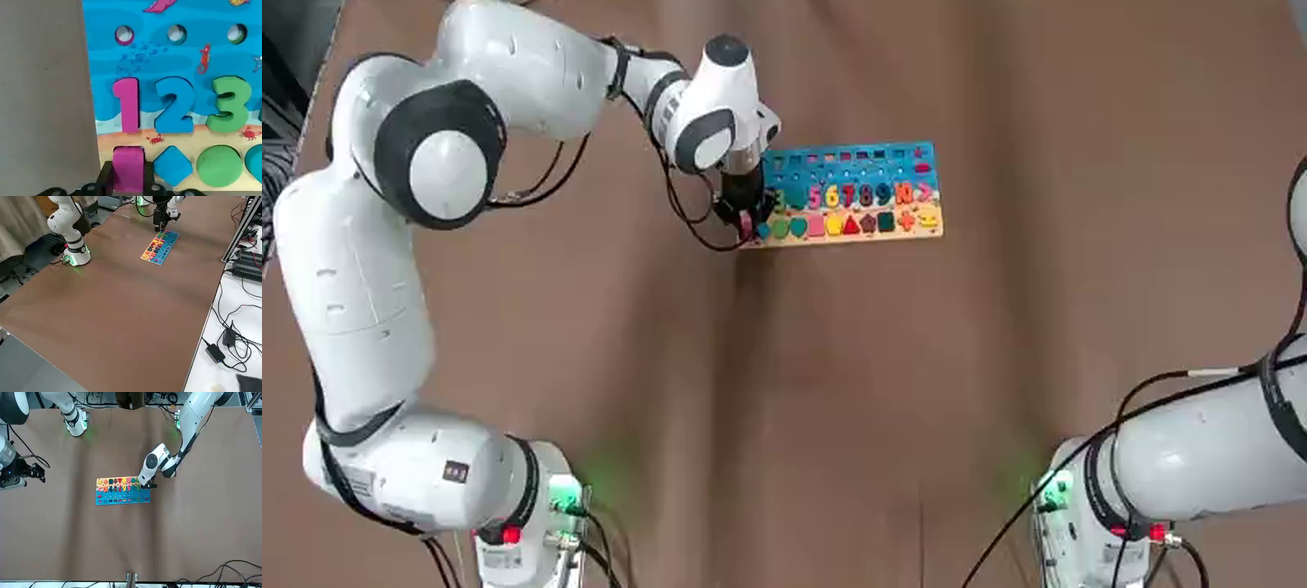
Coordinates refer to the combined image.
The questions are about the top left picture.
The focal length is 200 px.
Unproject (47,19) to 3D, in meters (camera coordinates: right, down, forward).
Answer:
(-0.053, -0.050, 0.131)

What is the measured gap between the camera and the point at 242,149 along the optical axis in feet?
0.46

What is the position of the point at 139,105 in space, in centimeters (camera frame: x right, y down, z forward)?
(0.6, 0.5, 13.6)

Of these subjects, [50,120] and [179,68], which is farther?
[50,120]

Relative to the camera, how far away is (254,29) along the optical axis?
117mm

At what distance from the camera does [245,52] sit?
0.12m

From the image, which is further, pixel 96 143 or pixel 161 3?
pixel 96 143

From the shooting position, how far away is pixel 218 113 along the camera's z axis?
0.13 m

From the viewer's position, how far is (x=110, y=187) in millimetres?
131

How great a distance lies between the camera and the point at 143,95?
0.440 feet

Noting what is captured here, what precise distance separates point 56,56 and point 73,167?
89mm

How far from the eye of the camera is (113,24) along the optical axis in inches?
4.81

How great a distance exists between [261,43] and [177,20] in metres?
0.05

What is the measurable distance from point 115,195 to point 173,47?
0.13m

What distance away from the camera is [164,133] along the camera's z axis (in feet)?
0.46

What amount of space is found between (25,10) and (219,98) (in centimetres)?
13.7

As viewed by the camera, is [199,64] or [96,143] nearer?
[199,64]
